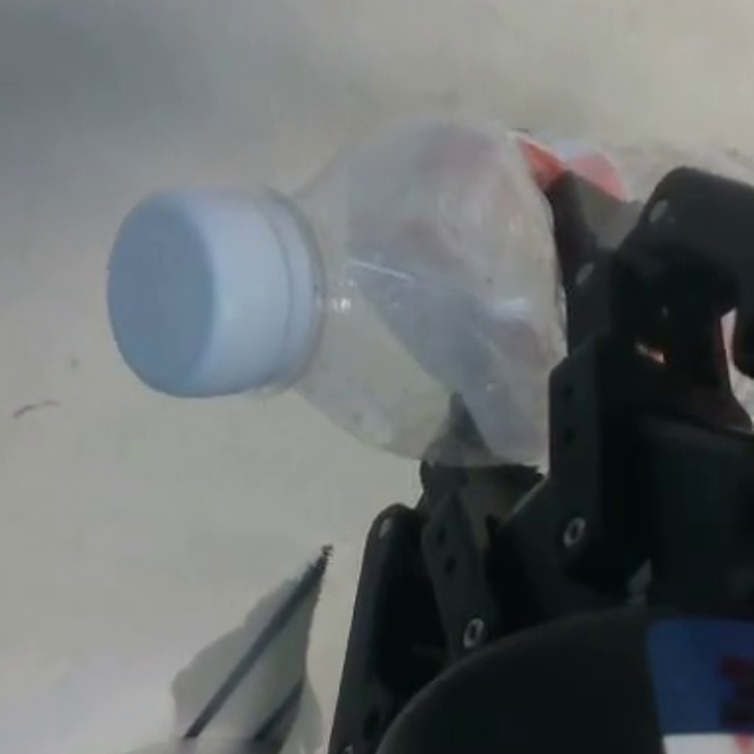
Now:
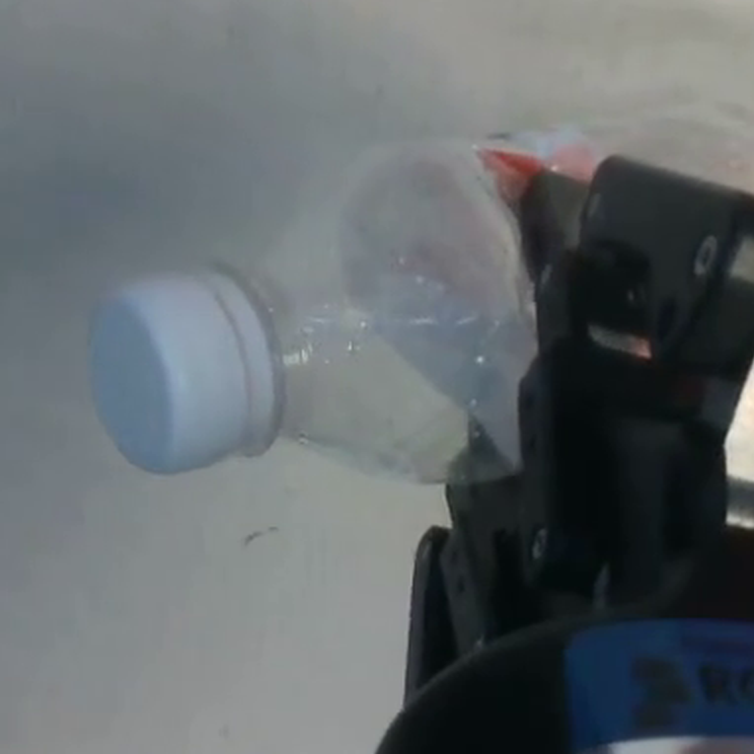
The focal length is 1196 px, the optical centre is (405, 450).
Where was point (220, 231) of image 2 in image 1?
[46, 51]
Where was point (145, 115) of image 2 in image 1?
out of view
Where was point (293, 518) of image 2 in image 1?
[77, 391]
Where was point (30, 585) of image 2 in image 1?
out of view
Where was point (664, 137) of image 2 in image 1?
[546, 17]
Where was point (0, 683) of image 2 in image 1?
out of view
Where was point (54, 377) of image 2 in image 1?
out of view
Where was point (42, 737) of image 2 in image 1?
out of view
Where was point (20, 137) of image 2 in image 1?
out of view
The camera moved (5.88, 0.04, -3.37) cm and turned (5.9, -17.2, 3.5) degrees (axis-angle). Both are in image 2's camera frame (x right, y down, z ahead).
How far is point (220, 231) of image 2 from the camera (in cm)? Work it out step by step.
In image 1: (46, 51)
Lens distortion: small
Without the rotation = (46, 51) rotated by (-5.9, 17.2, -3.5) degrees = (402, 209)
Shift in x = 402 - 220 = 182 px
Pixels from centre = 402 - 405 = -3 px
Depth = (focal length * move right - pixels from centre * move ahead) / shift = (1196 * 5.88 - (-3) * (-3.37)) / 182 = (7032.48 - 10.11) / 182 = 7022.37 / 182 = 38.6 cm
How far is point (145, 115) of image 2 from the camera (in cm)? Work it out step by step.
In image 1: out of view, so can't triangulate
Estimated depth: about 35.2 cm
